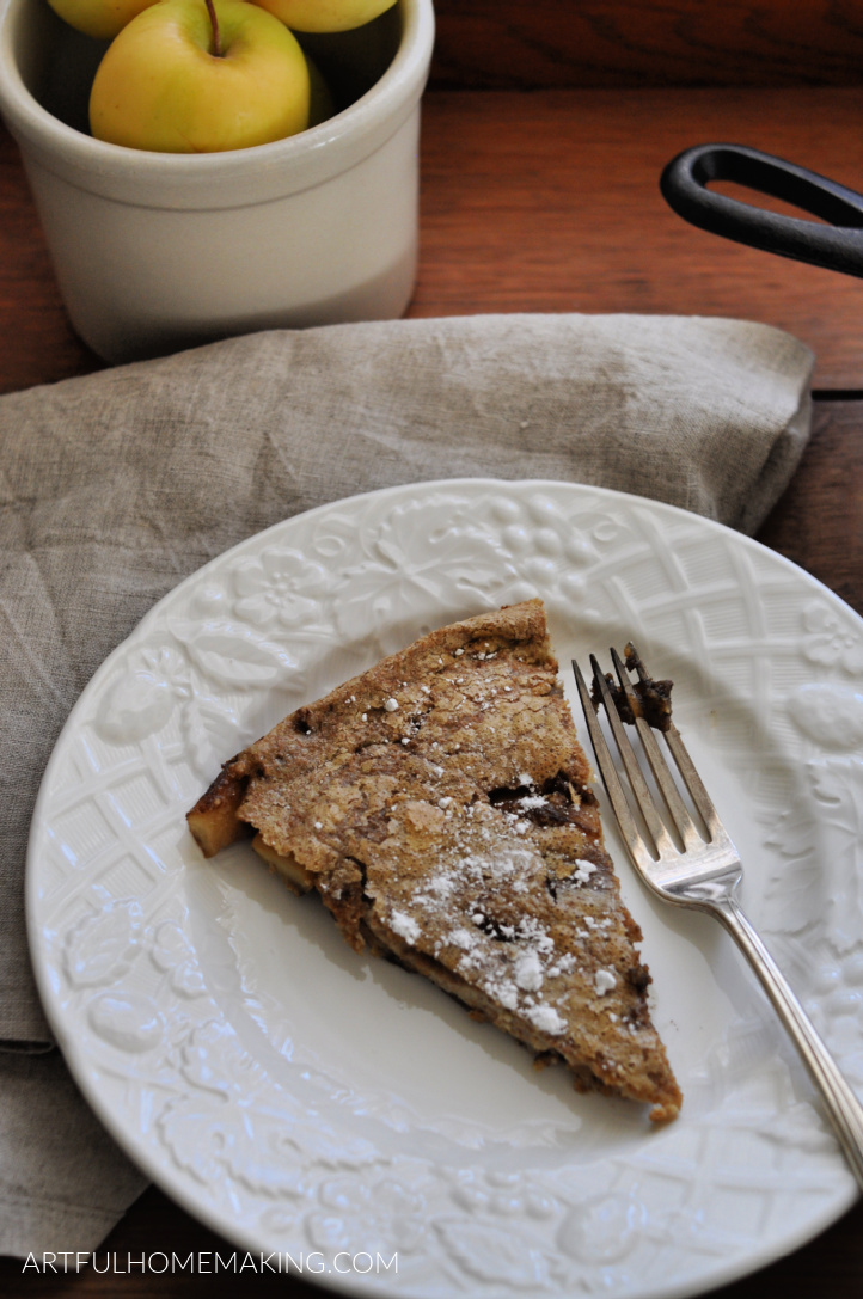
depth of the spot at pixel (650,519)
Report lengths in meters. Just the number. 0.347
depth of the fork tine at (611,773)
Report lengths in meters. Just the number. 0.327
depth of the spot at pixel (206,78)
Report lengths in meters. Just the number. 0.324
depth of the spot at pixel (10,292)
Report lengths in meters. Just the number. 0.414
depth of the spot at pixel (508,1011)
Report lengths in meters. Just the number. 0.290
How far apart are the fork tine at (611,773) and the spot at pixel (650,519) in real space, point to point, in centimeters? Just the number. 6.3
